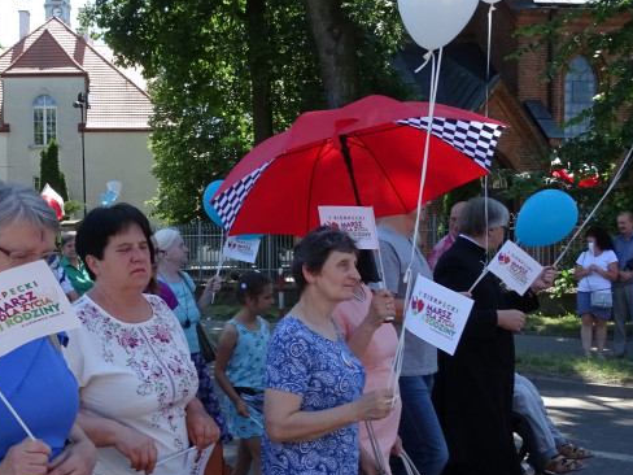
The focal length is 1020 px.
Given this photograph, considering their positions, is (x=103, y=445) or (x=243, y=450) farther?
(x=243, y=450)

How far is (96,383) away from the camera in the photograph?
3.06 metres

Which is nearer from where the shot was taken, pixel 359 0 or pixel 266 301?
pixel 266 301

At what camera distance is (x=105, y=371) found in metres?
3.06

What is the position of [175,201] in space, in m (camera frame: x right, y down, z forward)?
(-4.83, -1.22, 34.69)

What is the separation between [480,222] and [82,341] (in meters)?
2.98

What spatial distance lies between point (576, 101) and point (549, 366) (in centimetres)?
2192

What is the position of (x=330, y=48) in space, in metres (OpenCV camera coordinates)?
(0.18, -2.76, 15.20)

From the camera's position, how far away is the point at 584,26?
19744 millimetres

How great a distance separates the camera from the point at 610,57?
692 inches

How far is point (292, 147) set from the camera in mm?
5049

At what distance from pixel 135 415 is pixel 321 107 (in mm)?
18317

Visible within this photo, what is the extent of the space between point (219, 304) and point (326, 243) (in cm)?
1888

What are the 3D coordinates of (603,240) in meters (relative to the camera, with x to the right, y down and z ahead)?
(3.73, 0.06, 13.97)

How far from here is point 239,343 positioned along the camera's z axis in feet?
19.8

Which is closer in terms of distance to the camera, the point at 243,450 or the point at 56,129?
the point at 243,450

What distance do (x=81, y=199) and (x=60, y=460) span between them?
53807 millimetres

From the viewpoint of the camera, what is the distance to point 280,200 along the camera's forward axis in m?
5.51

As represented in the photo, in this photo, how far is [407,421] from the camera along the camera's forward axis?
528cm

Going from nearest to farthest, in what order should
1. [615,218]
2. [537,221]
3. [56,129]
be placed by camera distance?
[537,221] < [615,218] < [56,129]

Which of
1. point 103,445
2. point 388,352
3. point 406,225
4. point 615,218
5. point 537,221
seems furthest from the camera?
point 615,218

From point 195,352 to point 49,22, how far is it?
184 ft

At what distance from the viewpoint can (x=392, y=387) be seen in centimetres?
390
